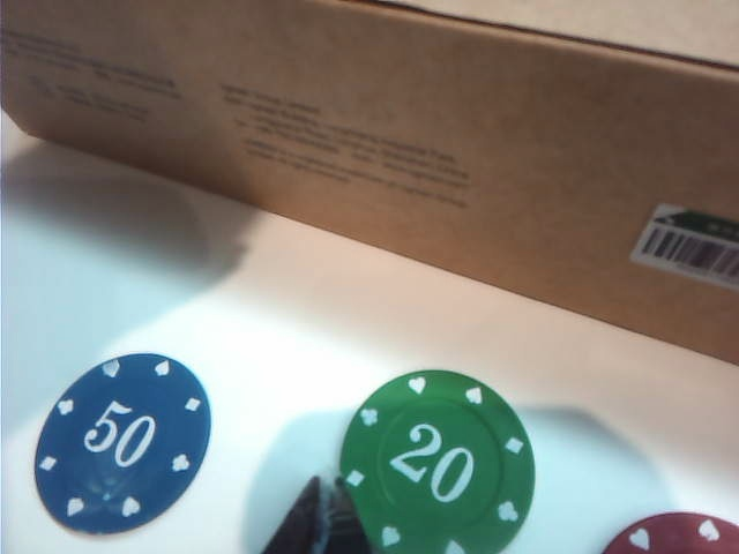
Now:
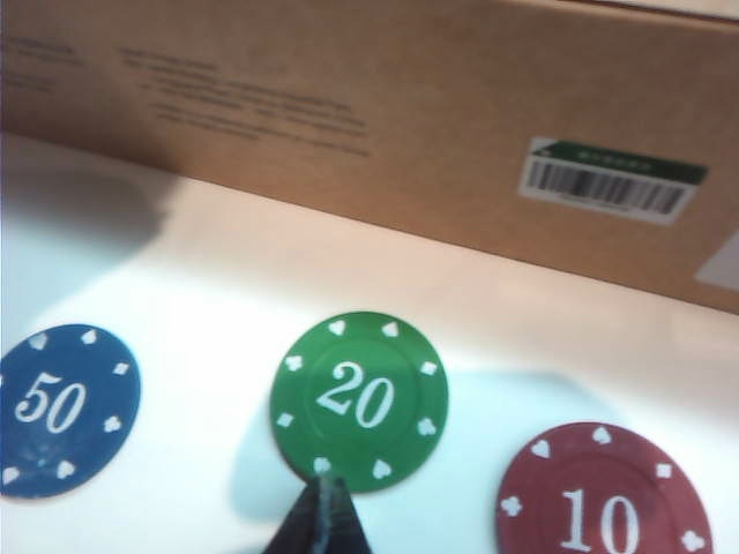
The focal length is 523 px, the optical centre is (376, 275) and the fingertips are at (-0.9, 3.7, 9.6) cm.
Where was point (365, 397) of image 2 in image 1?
[442, 467]
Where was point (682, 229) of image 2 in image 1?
out of view
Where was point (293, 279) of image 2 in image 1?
[373, 327]
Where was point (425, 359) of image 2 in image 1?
[511, 434]
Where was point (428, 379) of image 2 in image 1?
[513, 457]
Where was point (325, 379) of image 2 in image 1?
[400, 440]
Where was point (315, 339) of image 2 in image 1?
[393, 394]
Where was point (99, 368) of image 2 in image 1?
[171, 402]
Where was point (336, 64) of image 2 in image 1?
[450, 114]
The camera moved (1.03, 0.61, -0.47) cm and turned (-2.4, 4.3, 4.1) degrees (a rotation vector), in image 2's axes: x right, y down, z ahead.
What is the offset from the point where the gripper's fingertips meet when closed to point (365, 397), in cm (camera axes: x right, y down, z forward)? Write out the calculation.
Match in image 1: (442, 467)
Lens distortion: small
Without the rotation = (442, 467) rotated by (2.4, -4.3, -4.1) degrees = (414, 438)
Disparity in x = 414 - 365 = 49 px
Pixels from centre = 414 - 376 = 38 px
Depth = (focal length × move right - pixels from centre × move ahead) / disparity = (523 × 1.03 - 38 × (-0.47)) / 49 = (538.69 - (-17.86)) / 49 = 556.55 / 49 = 11.4 cm
Right of the camera = (x - centre x) × depth / focal length = (365 - 376) × 11.4 / 523 = -0.2 cm
Down from the camera = (y - centre y) × depth / focal length = (397 - 275) × 11.4 / 523 = 2.7 cm
From the fingertips = (right, down, depth) - fingertips = (-0.2, 2.7, 11.4) - (-0.9, 3.7, 9.6) = (0.7, -1.0, 1.8) cm
If I closed now, would that point be between the fingertips? no
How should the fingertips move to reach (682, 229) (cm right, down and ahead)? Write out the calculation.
Match in image 1: out of view, so can't triangulate
Depth ≈ 9.7 cm
Right of the camera = (x - centre x) × depth / focal length = (682 - 376) × 9.7 / 523 = 5.7 cm
Down from the camera = (y - centre y) × depth / focal length = (229 - 275) × 9.7 / 523 = -0.9 cm
From the fingertips = (right, down, depth) - fingertips = (5.7, -0.9, 9.7) - (-0.9, 3.7, 9.6) = (6.6, -4.6, 0.1) cm
If I closed now, would that point be between the fingertips? no
